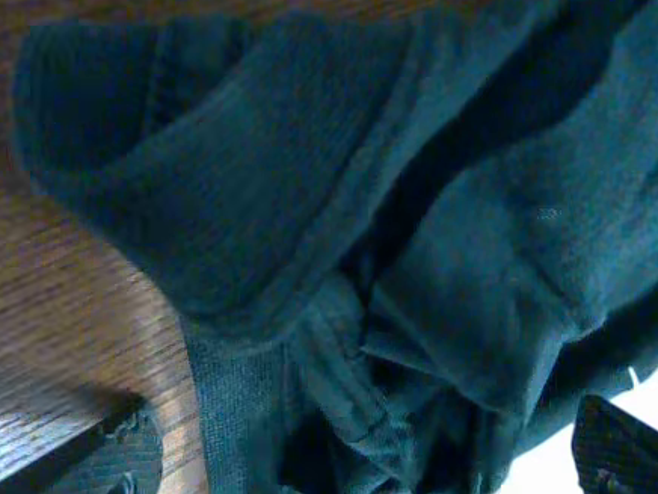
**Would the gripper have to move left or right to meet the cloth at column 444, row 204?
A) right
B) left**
A

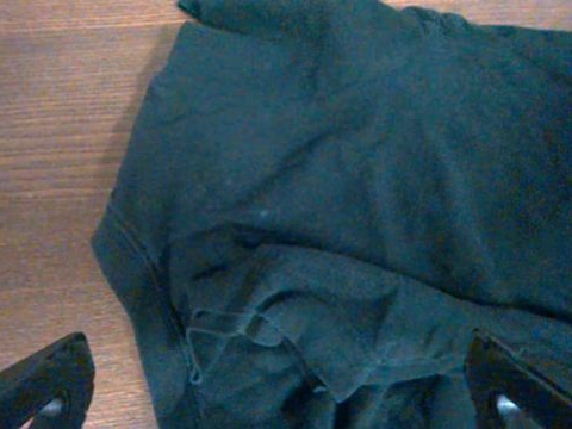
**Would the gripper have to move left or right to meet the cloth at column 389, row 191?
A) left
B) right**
B

